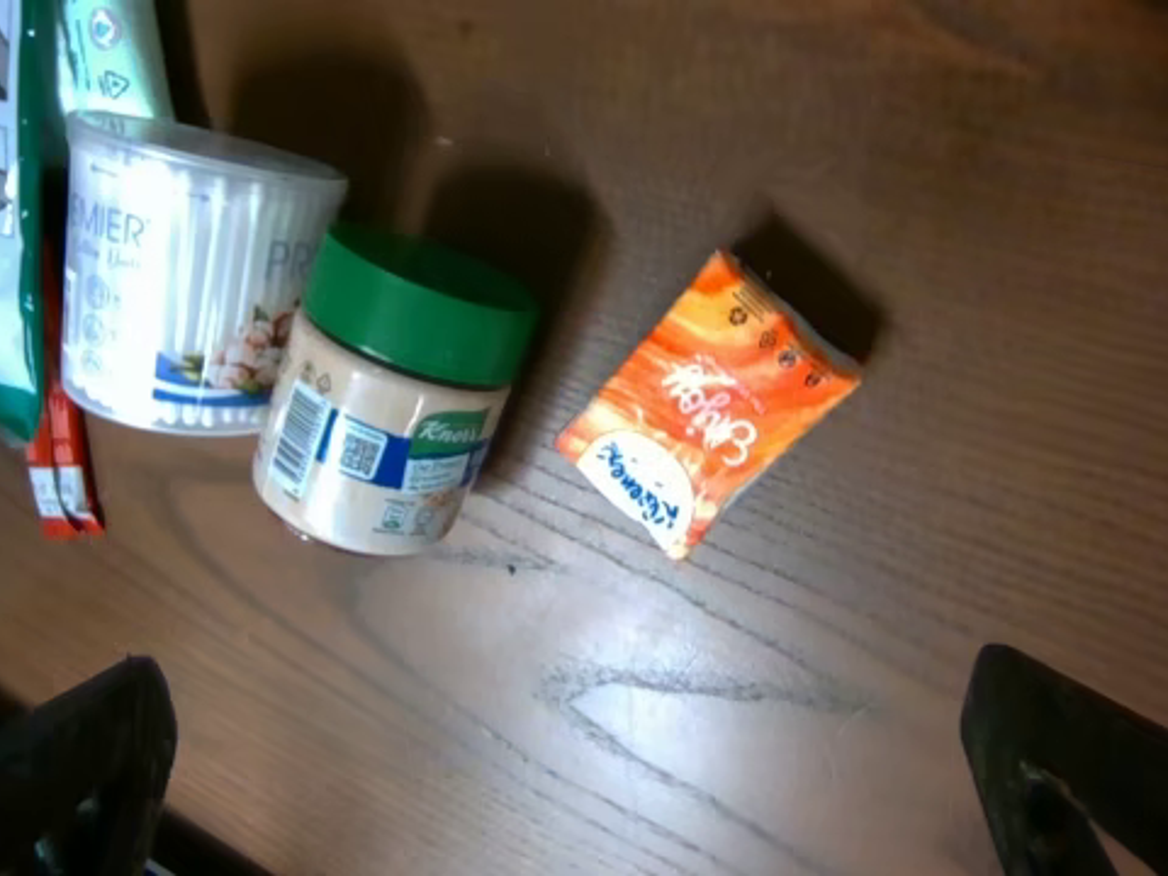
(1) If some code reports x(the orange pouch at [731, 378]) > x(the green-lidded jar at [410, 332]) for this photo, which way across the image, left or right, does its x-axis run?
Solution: Right
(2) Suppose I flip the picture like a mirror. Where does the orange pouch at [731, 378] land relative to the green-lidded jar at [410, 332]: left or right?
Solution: Left
